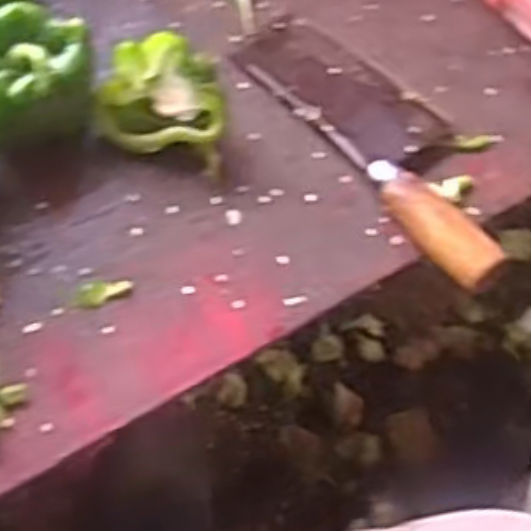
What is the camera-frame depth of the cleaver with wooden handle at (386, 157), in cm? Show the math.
Opposite edges: (270, 20), (505, 260)
Real span across the line of sight ~ 21.7 cm
Apparent span = sqrt((505 - 270)**2 + (260 - 20)**2) = 336 px
Focal length ~ 1020 px
Distance = focal length * real span / apparent span = 1020 * 21.7 / 336 = 65.9 cm
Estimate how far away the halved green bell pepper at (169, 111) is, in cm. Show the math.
Opposite edges: (158, 30), (158, 154)
Real span across the line of sight ~ 7.8 cm
Apparent span = 154 - 30 = 124 px
Distance = focal length * real span / apparent span = 1020 * 7.8 / 124 = 64.2 cm
